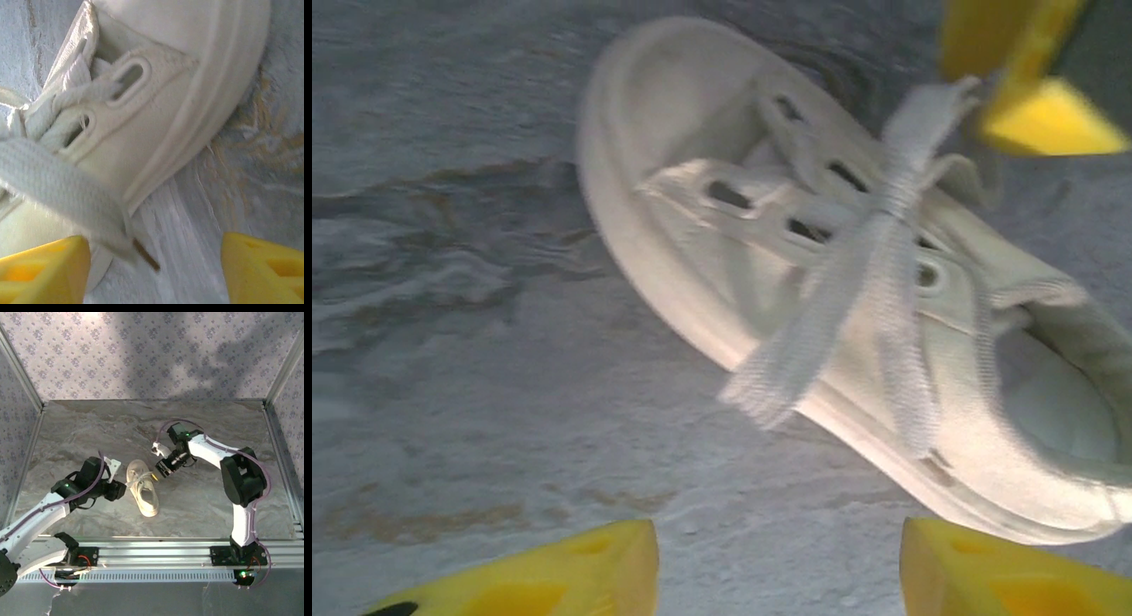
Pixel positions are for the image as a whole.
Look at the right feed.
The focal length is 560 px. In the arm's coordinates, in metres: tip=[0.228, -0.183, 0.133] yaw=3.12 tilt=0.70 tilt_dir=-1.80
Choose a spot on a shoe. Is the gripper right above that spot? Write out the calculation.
Shoe: at (877, 297)
Going straight down, the gripper lands at: (723, 508)
Error right in the image ≈ 0.035 m
Error up in the image ≈ 0.061 m
Image right, in the arm's axes = (cos(yaw), sin(yaw)) = (cos(3.12), sin(3.12)) = (-1.000, 0.022)
Image up, in the arm's axes = (-sin(yaw), cos(yaw)) = (-0.022, -1.000)
Move = error right × image right + error up × image up = 0.035 × (-1.000, 0.022) + 0.061 × (-0.022, -1.000) = (-0.036, -0.060) m
Target = tip + move = (0.228, -0.183) + (-0.036, -0.060) = (0.192, -0.243) m
Length of the move = √((-0.036)² + (-0.060)²) = 0.070 m
Lined up (within 0.02 m)? 0.070 ≥ 0.02, so no
